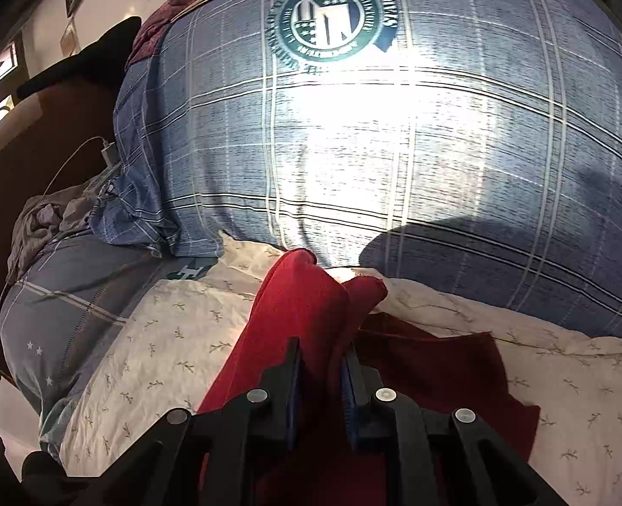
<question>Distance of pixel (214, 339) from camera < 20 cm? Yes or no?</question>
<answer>no</answer>
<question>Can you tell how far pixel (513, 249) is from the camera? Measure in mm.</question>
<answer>205 mm</answer>
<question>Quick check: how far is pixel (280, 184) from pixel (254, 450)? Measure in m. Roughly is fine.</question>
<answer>0.29 m</answer>
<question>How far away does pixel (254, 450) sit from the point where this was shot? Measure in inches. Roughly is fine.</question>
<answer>2 in</answer>
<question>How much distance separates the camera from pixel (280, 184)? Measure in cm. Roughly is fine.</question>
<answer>31 cm</answer>
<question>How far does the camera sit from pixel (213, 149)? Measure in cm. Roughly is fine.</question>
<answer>34 cm</answer>
